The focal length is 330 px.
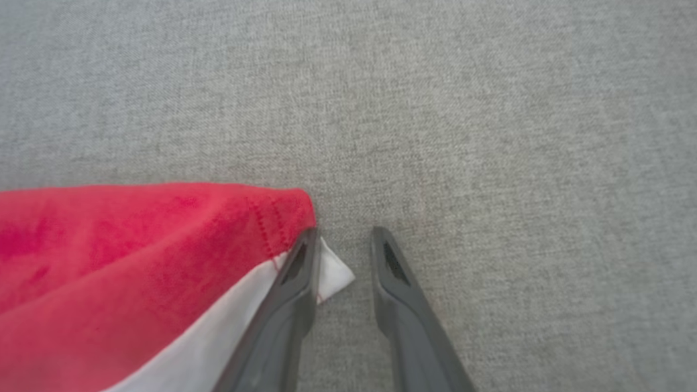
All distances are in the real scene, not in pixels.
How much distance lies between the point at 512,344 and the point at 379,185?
0.057m

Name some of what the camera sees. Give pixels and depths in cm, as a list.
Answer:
- garment [333,272]: 9.5 cm

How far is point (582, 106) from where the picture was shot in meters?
0.102

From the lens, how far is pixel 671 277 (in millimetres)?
85

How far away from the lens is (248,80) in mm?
119

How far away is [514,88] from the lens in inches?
4.20

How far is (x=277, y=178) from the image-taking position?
0.348ft

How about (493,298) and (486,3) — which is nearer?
(493,298)

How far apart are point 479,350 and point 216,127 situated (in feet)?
0.352

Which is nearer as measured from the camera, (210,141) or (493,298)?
(493,298)

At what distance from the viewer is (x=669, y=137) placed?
0.096 meters

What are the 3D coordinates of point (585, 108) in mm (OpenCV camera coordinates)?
(75, -28, 102)

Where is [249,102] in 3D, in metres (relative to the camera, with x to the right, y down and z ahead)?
(-0.035, -0.033, 0.116)

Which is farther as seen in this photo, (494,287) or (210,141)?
(210,141)

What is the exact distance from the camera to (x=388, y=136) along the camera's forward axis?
106 mm

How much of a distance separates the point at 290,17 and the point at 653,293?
14.8 cm

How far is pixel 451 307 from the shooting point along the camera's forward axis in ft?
0.294

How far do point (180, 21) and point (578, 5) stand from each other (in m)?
0.152
